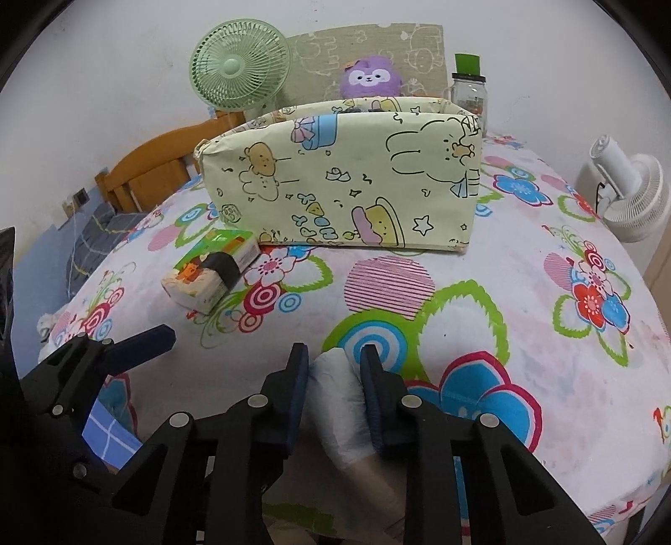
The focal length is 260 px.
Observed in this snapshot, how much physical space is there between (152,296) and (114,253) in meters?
0.211

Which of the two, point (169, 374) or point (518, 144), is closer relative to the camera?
point (169, 374)

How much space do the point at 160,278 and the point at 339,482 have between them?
0.238 m

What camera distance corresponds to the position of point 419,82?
45.8 cm

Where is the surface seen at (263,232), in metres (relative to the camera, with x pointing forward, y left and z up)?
(0.199, 0.056, 0.044)

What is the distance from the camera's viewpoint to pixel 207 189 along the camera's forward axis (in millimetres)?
174

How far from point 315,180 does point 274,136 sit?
0.039 m

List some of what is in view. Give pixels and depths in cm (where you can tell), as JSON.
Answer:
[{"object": "green-lidded glass jar", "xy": [470, 90]}, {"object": "green desk fan", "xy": [240, 67]}, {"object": "white fan", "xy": [629, 197]}, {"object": "wooden chair", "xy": [147, 170], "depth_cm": 75.7}]

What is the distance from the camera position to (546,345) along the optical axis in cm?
10.9

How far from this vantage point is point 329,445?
8.5 centimetres

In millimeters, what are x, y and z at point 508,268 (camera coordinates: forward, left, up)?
(155, -126, 13)

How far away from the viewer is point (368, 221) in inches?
6.65

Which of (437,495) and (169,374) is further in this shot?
(169,374)

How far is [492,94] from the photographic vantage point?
415 mm

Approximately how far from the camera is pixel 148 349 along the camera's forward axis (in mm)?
126

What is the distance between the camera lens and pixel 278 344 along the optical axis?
145 millimetres

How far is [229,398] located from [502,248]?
0.706 feet
